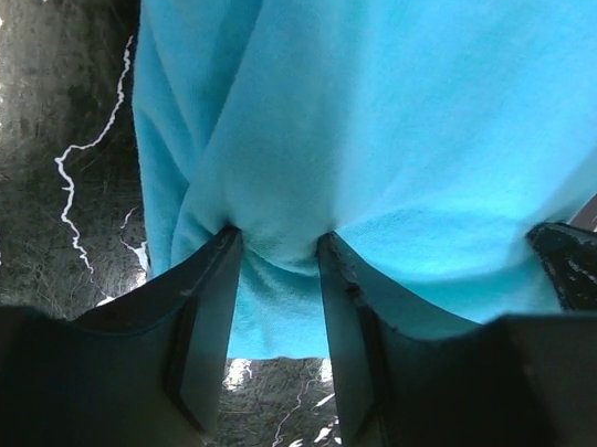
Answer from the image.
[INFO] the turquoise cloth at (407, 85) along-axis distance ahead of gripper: 22 mm
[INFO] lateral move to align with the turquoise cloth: right by 39 mm
